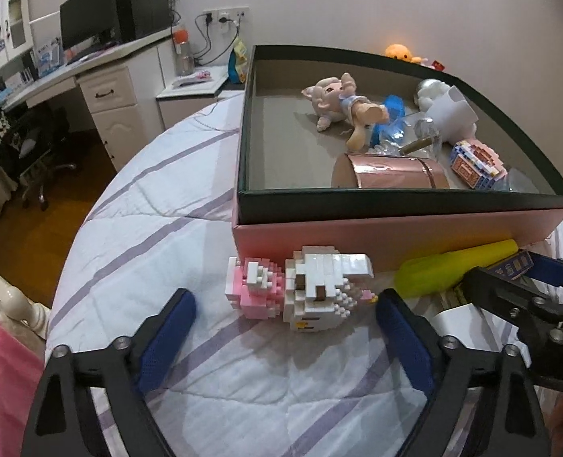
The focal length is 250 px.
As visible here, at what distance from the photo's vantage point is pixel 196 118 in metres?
0.214

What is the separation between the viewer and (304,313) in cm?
7.8

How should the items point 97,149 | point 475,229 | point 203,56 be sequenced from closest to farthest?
point 475,229, point 203,56, point 97,149

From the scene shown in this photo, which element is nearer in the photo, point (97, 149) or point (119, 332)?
point (119, 332)

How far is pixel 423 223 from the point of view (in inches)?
3.49

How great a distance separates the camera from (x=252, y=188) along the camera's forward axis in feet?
0.489

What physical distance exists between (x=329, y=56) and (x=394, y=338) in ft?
0.892

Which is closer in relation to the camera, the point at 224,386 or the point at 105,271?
the point at 224,386

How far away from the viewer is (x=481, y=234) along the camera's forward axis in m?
0.102

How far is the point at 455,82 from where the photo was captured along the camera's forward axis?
23.2 cm

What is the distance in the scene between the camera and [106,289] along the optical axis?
106mm

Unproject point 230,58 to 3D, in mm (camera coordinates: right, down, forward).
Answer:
(-234, -772, 920)

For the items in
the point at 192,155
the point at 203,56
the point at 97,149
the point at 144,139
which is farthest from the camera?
the point at 97,149

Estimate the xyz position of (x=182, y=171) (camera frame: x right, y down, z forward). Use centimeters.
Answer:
(-7.1, -4.0, 16.4)

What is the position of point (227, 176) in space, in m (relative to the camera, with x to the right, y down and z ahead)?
(-0.036, -0.035, 0.162)

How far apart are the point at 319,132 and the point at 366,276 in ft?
0.496

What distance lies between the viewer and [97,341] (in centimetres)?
8.8

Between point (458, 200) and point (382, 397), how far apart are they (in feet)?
0.296

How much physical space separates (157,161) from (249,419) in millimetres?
181

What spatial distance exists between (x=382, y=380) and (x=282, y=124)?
198mm

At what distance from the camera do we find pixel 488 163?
151mm

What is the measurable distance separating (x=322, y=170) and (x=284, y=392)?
0.135m

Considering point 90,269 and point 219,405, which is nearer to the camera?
point 219,405
